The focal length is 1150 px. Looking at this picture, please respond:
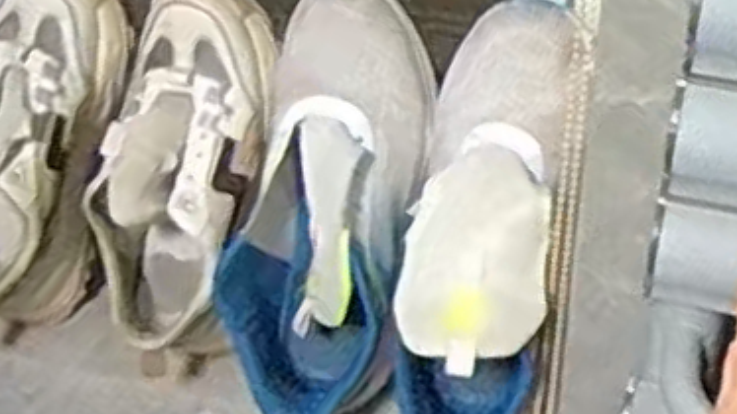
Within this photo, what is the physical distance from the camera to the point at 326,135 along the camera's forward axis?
28.78 inches

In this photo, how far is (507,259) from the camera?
2.160 ft

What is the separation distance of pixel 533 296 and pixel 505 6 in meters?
0.18

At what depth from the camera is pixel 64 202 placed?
818mm

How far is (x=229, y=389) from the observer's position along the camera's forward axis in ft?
2.80

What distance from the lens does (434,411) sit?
2.362 ft

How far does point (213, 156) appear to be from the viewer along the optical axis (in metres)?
0.77

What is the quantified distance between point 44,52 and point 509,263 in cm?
35.3

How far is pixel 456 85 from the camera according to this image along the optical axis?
2.390 ft

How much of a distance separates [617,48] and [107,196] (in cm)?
35.1

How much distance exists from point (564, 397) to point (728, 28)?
32.6 cm

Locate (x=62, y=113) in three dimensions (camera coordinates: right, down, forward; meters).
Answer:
(-0.204, -0.063, 0.797)

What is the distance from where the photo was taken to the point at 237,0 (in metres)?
0.78

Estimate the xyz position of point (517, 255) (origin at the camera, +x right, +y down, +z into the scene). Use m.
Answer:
(0.086, 0.028, 0.659)

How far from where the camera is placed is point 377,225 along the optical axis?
732 mm

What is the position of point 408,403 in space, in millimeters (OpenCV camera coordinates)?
(26, 123, 722)

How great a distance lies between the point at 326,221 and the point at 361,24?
13.0cm

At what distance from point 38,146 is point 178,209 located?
0.11 meters
